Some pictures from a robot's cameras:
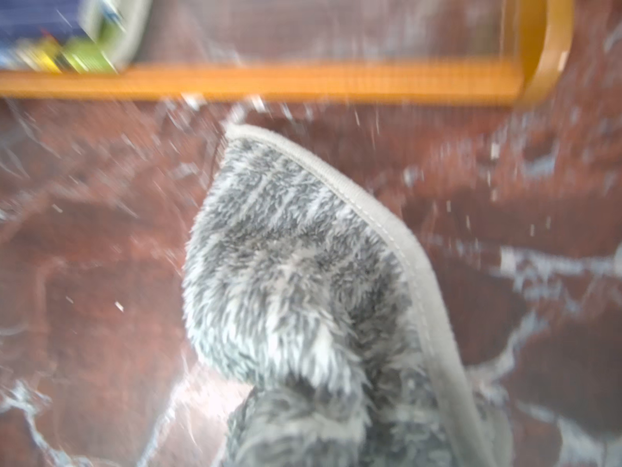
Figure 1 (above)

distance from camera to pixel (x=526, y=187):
16.2 centimeters
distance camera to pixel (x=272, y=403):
6.7 centimeters
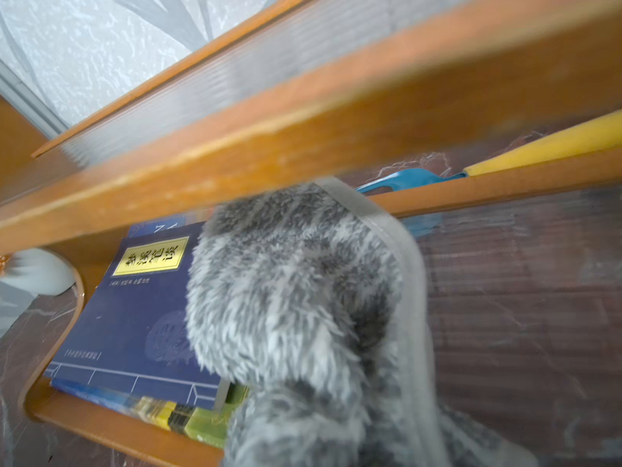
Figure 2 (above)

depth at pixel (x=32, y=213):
5.6 centimeters
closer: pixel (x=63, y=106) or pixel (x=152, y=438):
pixel (x=152, y=438)
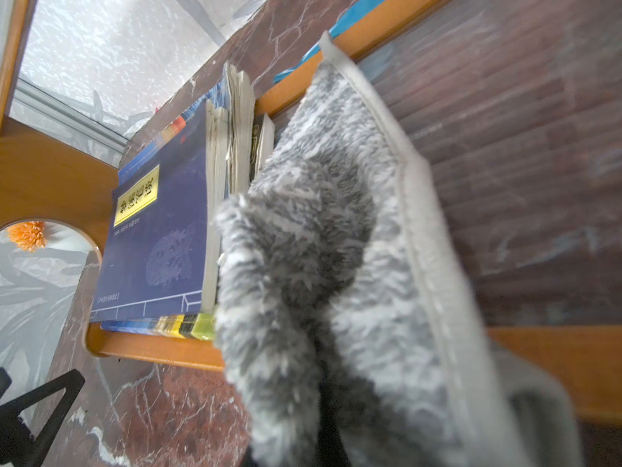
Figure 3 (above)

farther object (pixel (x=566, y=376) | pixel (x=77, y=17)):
pixel (x=77, y=17)
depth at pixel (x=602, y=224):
9.2 centimeters
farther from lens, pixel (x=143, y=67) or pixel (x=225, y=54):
pixel (x=143, y=67)
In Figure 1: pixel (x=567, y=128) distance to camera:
16.5 centimeters
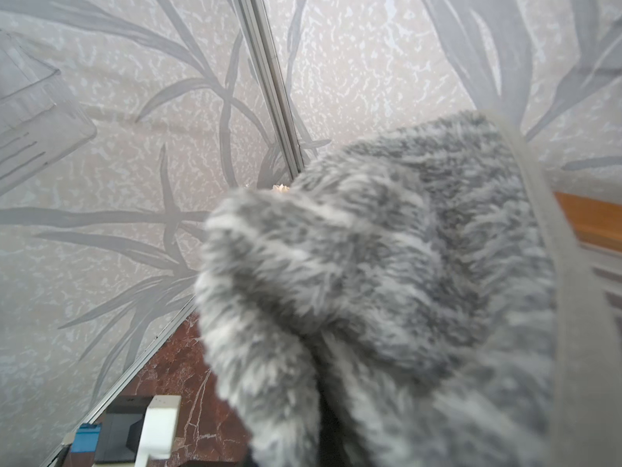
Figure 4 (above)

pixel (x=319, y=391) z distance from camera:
8.3 centimeters
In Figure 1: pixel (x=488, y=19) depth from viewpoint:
18.1 centimeters
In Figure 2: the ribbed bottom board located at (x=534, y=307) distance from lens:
14.9 centimeters
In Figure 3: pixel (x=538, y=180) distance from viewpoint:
10.5 centimeters
